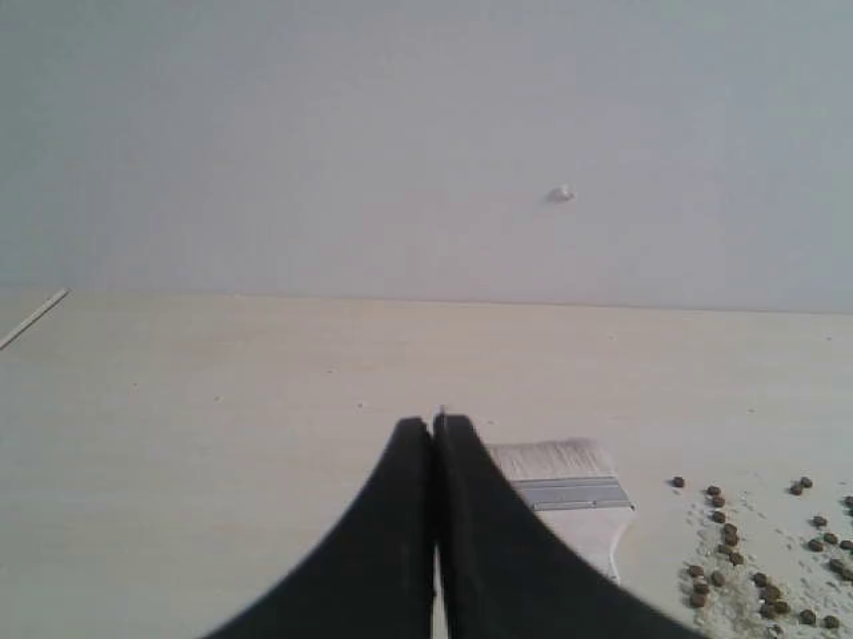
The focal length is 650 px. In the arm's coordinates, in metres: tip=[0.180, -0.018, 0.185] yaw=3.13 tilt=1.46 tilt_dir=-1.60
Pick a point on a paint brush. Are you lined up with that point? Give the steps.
Paint brush: at (567, 501)
Spot straight below the gripper: below the picture
Gap right in the picture ≈ 0.111 m
Gap up in the picture ≈ 0.229 m
Picture right, in the arm's axes = (cos(yaw), sin(yaw)) = (cos(3.13), sin(3.13)) = (-1.000, 0.012)
Picture up, in the arm's axes = (-sin(yaw), cos(yaw)) = (-0.012, -1.000)
Move = gap right * picture right + gap up * picture up = 0.111 * (-1.000, 0.012) + 0.229 * (-0.012, -1.000) = (-0.114, -0.228) m
Target = tip + move = (0.180, -0.018) + (-0.114, -0.228) = (0.066, -0.246) m
Length of the move = sqrt((-0.114)^2 + (-0.228)^2) = 0.255 m
Lined up (within 0.02 m)? 0.255 >= 0.02, so no
